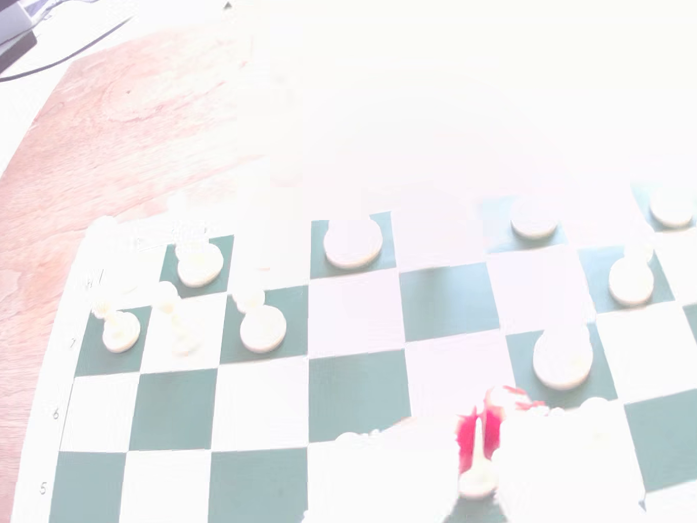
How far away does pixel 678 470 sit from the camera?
175 millimetres

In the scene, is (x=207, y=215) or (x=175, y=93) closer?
(x=207, y=215)

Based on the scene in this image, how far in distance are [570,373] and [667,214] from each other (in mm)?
102

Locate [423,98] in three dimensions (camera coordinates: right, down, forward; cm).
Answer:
(4.0, -9.2, 34.5)

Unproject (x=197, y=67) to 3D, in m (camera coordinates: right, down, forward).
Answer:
(-0.116, -0.143, 0.432)

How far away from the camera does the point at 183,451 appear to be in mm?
216

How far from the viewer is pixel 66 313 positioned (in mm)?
278

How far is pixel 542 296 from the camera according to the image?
0.769ft

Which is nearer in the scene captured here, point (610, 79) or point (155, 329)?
point (155, 329)

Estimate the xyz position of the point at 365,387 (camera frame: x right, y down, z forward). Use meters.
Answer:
(0.006, 0.045, 0.222)

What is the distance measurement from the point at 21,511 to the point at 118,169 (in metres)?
0.220

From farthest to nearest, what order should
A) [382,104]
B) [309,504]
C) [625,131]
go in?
1. [382,104]
2. [625,131]
3. [309,504]

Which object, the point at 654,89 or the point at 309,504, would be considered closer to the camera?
the point at 309,504

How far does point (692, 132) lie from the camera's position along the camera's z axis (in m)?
0.293

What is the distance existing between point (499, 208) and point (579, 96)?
0.109m

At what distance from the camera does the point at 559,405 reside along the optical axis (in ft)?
0.661

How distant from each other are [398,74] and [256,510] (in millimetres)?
271

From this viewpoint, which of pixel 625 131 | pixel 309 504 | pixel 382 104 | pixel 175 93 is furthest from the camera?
pixel 175 93

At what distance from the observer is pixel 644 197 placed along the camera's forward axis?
0.264m

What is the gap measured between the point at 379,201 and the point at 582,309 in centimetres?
10.6

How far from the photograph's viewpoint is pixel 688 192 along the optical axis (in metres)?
0.262

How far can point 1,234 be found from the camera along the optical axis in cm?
34.1

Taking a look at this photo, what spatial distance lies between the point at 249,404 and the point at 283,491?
0.039m
